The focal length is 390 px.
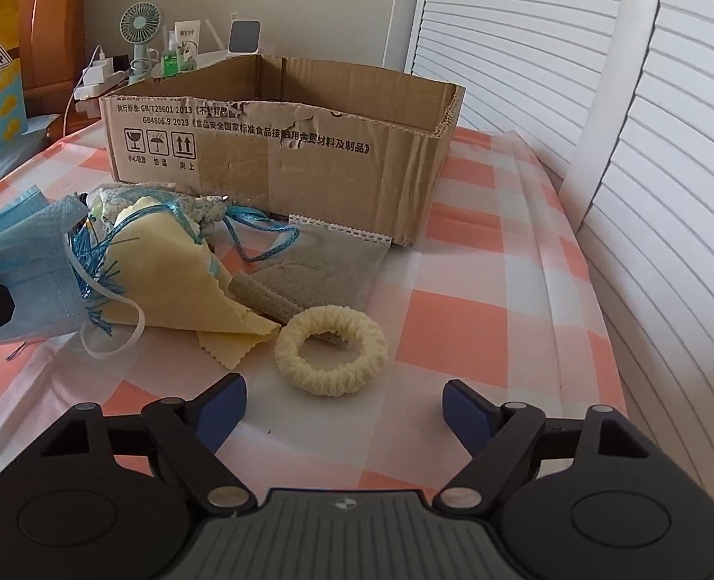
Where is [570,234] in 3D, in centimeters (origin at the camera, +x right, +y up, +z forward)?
(18.5, 4.8, 30.5)

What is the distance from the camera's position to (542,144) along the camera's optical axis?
1.551 feet

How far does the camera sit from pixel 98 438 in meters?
0.07

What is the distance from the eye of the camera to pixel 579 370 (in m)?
0.19

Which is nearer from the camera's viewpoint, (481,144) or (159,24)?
(481,144)

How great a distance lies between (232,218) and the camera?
0.837ft

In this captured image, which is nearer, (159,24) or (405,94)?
(405,94)

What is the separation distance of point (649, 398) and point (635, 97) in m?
0.27

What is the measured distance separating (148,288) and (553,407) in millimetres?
192

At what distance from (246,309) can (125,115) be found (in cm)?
19.1

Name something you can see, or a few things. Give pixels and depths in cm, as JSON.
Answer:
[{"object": "cream scrunchie", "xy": [331, 352], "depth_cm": 17.5}, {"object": "yellow cloth", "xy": [179, 277], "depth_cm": 14.9}, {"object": "grey cloth", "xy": [317, 273], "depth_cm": 20.5}, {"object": "table", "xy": [475, 310], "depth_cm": 21.4}]

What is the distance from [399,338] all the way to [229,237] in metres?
0.13

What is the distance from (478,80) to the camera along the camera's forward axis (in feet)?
2.04

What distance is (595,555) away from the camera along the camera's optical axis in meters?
0.04

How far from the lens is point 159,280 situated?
0.491 ft

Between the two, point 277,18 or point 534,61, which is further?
point 277,18

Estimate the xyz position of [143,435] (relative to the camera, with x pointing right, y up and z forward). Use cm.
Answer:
(-4.9, -3.4, 7.7)

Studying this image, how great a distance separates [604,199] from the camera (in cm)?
33.1
